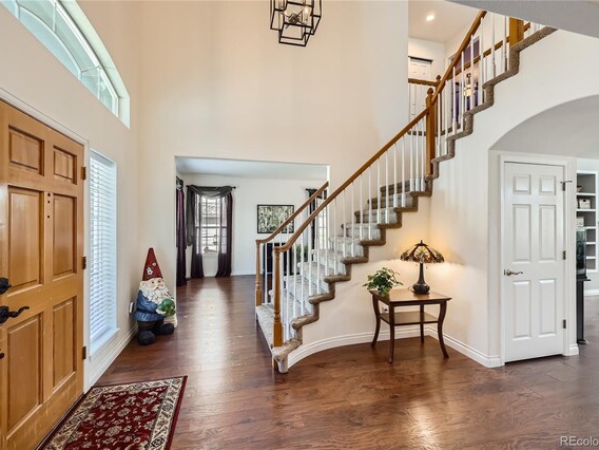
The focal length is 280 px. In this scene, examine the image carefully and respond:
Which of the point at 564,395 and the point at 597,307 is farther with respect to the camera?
the point at 597,307

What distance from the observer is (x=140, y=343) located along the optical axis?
10.7 ft

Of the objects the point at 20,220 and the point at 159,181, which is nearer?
the point at 20,220

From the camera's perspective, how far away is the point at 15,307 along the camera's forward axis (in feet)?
5.10

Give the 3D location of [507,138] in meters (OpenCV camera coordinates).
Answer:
(1.96, -0.81, 2.75)

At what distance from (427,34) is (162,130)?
5.83 m

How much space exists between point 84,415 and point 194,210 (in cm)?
564

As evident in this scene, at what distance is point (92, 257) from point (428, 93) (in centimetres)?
429

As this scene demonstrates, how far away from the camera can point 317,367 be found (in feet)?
9.20

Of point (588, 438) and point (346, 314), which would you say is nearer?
point (588, 438)

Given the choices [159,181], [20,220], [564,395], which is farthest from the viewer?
[159,181]

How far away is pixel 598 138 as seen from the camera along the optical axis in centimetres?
280

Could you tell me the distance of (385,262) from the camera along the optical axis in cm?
339

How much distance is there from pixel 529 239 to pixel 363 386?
2280mm

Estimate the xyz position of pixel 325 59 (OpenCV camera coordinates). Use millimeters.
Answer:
(399, -2607, 4498)

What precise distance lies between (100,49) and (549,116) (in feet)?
13.4

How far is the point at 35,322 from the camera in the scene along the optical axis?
1.74 meters

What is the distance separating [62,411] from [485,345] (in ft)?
12.1

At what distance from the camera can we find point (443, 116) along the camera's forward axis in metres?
3.59

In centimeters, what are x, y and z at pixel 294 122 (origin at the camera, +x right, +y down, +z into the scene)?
(-8, -158, 436)

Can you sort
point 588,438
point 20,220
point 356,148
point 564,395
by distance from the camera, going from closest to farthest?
point 20,220 → point 588,438 → point 564,395 → point 356,148

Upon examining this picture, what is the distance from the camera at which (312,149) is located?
14.5ft

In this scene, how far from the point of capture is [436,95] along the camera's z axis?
3.61 m
